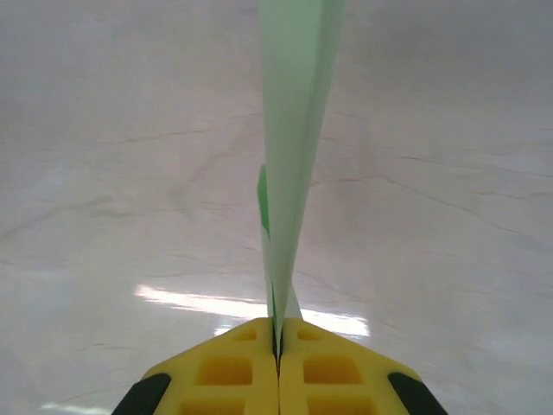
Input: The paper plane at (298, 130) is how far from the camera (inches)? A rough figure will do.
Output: 9 in
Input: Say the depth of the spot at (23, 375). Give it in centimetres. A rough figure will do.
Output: 28 cm
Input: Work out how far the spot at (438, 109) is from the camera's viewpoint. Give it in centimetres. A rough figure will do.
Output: 21 cm
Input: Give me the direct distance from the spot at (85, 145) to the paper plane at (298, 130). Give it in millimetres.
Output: 150 mm
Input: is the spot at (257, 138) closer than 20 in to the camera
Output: yes
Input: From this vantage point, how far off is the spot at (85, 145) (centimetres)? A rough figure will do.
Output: 24 cm
